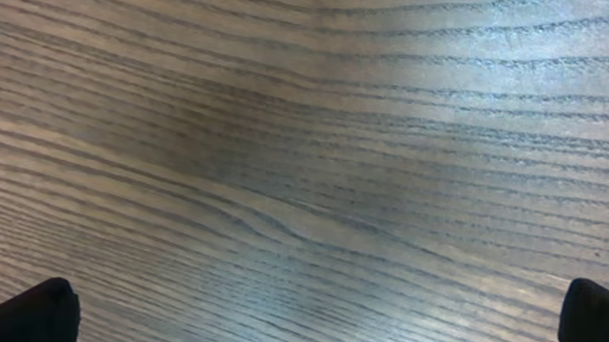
In this image, the depth of point [364, 132] is roughly 17.7 cm.
Point [160, 265] has a depth from the camera of 20.5 cm.
Point [109, 332] lies at roughly 21.8 cm from the camera.
The distance from the camera to point [219, 136] is 18.6 cm.
Point [179, 115] is at a depth of 18.6 cm.
A straight line from point [237, 45] to point [109, 332] would be 14.6 cm long.
